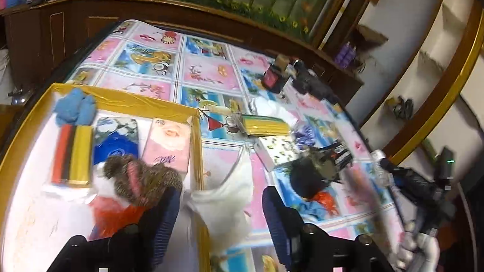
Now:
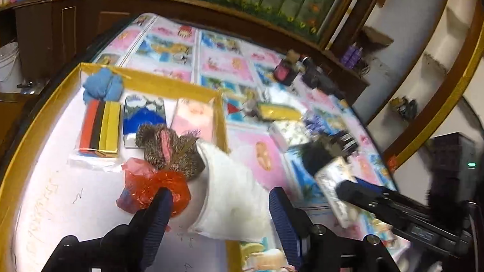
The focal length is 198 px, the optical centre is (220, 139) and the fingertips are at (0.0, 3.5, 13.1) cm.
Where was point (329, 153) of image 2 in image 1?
[319, 172]
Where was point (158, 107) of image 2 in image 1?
[130, 131]
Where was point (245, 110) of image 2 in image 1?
[228, 125]
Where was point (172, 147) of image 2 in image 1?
[141, 180]
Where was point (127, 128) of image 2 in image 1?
[98, 156]
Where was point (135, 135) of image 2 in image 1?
[104, 165]
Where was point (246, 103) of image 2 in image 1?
[230, 117]
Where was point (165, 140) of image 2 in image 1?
[133, 173]
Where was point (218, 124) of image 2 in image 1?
[194, 147]
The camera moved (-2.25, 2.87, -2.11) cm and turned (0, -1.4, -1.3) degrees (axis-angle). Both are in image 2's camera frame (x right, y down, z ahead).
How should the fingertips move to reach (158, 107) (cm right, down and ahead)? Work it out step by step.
In image 1: (130, 131)
Lens distortion: too large to triangulate
Depth ≈ 24.4 cm
Right of the camera ≈ -8.1 cm
Down from the camera ≈ -4.1 cm
Offset = (right, down, depth) - fingertips = (-8.1, -4.1, 24.4) - (0.0, 3.5, 13.1) = (-8.1, -7.6, 11.3) cm
Between the fingers? no
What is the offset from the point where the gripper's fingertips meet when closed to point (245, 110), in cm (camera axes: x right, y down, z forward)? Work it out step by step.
In image 1: (228, 125)
Lens distortion: small
Corrected for the turn = (228, 125) rotated by (0, 1.4, 1.3) degrees = (233, 125)
Parallax in y = 125 - 110 = 15 px
Pixels from centre = 125 - 139 = -14 px
Depth = (focal length * move down - pixels from centre * move ahead) / parallax = (198 * 2.87 - (-14) * (-2.11)) / 15 = (568.26 - 29.54) / 15 = 538.72 / 15 = 35.9 cm
Right of the camera = (x - centre x) * depth / focal length = (245 - 220) * 35.9 / 198 = 4.5 cm
Down from the camera = (y - centre y) * depth / focal length = (110 - 139) * 35.9 / 198 = -5.3 cm
Offset = (right, down, depth) - fingertips = (4.5, -5.3, 35.9) - (0.0, 3.5, 13.1) = (4.5, -8.8, 22.8) cm
Between the fingers? no
